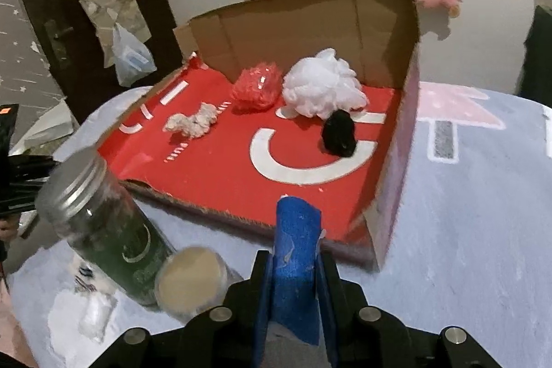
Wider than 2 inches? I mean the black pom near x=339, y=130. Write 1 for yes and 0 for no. 0
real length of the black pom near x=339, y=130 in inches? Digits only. 1.7
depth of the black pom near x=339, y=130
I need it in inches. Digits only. 9.9
